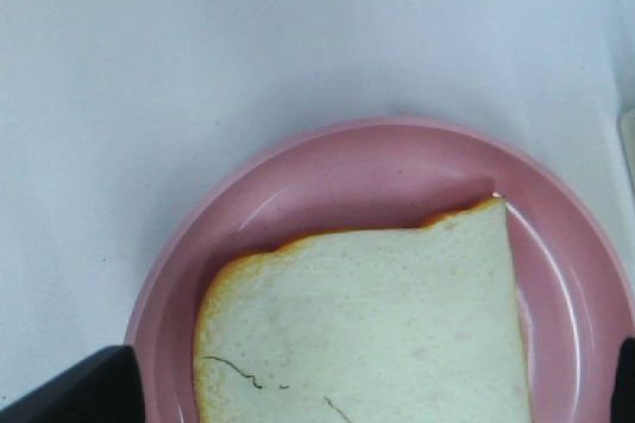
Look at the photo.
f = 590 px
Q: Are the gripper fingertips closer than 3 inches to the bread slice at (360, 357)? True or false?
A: False
